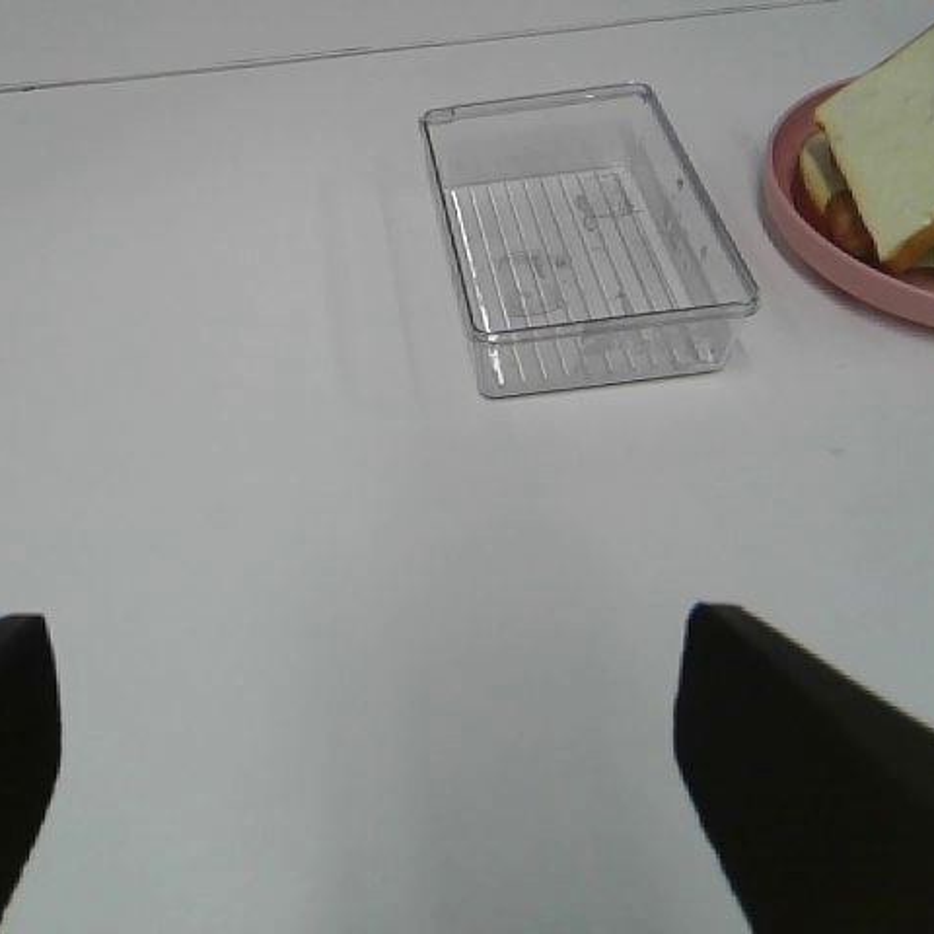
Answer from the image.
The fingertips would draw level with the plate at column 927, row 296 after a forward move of 0.351 m.
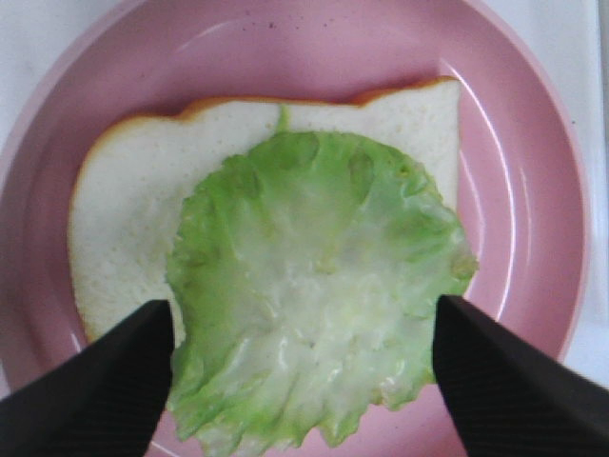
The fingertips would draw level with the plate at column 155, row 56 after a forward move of 0.050 m.
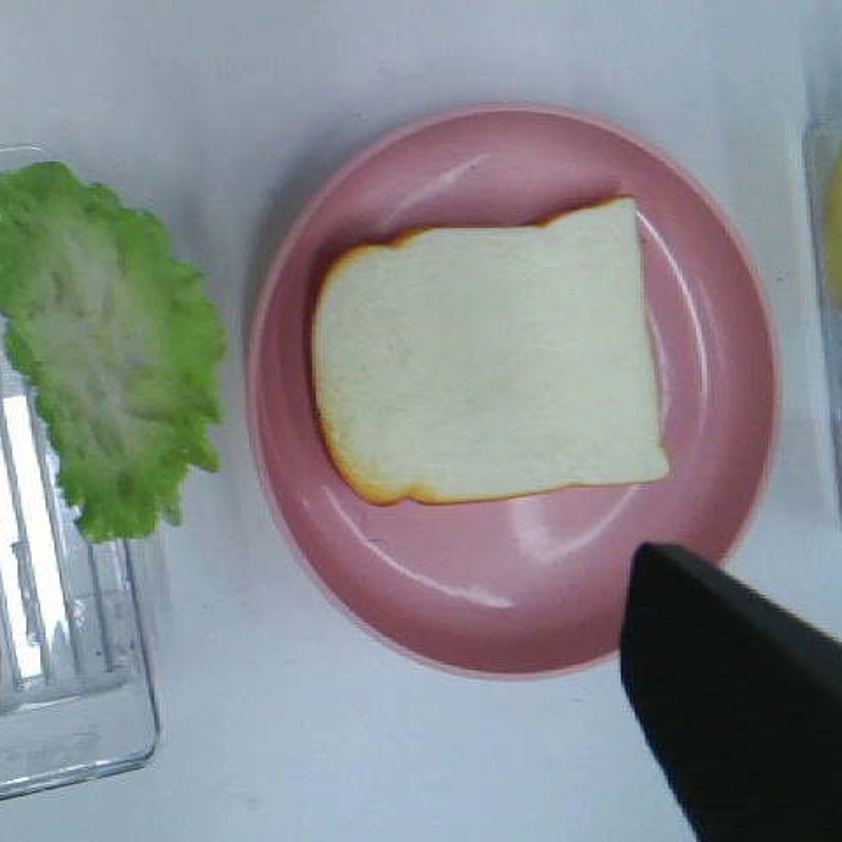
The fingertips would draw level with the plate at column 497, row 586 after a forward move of 0.191 m.
